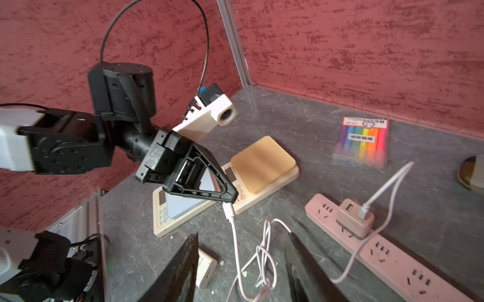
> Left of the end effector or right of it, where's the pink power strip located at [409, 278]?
Looks like right.
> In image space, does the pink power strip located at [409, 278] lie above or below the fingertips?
In the photo, the pink power strip located at [409, 278] is below the fingertips.
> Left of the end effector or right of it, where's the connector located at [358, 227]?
Looks like right.
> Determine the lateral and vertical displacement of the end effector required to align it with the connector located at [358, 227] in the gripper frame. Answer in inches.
Shift 6.6 in right and 4.5 in down.
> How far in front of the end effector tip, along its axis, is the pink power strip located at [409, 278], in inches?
2.6 in more.
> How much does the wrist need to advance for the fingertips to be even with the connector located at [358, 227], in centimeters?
Around 10.7 cm forward.
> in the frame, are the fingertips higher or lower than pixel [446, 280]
In the frame, the fingertips appear higher than pixel [446, 280].
